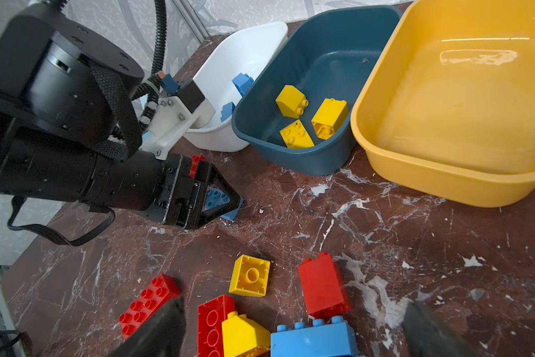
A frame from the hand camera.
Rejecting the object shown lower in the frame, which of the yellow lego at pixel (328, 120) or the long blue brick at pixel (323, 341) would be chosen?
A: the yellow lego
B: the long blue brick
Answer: A
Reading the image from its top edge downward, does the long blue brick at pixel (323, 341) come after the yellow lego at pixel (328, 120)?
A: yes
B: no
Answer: A
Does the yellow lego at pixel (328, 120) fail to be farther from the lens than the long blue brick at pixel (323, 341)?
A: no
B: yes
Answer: A
